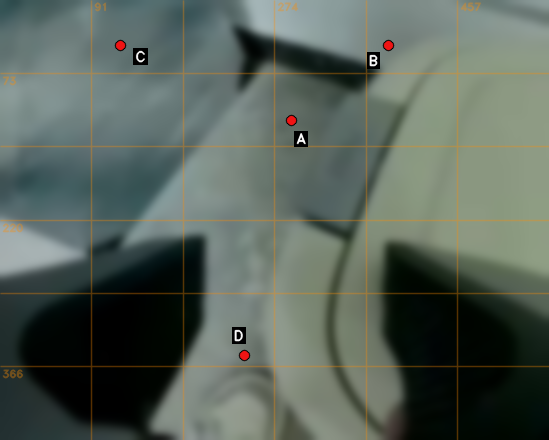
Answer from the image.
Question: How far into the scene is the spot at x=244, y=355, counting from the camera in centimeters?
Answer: 52.2

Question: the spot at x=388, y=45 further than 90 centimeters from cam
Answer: Nope

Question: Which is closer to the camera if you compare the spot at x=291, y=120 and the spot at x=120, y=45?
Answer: spot at x=120, y=45

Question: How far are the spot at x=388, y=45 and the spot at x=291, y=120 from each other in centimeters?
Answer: 23.7

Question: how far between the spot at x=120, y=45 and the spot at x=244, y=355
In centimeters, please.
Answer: 49.1

